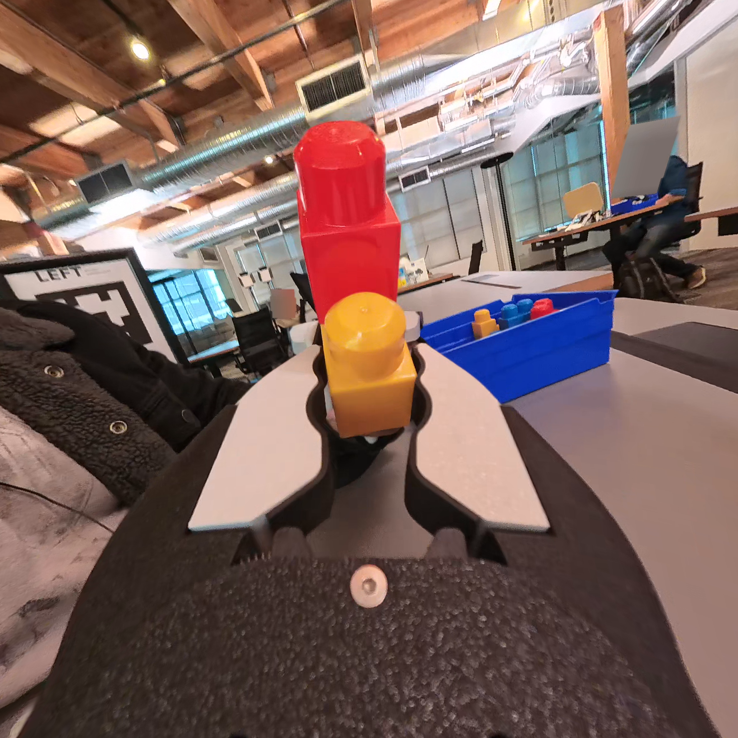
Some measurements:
[request] Estimate the camera's range to the red block at (347, 223). Report lengths in cm.
[reply] Maybe 10 centimeters.
[request] Where along the depth axis is the surface at (576, 9), counting from the camera? Report lengths in cm.
[reply] I'd say 282 centimeters.
[request] Depth reading at the bin at (531, 355)? Report lengths in cm.
[reply] Maybe 41 centimeters.
[request] what depth is the surface at (515, 33) at
Report lengths in cm.
[reply] Roughly 288 centimeters from the viewpoint.
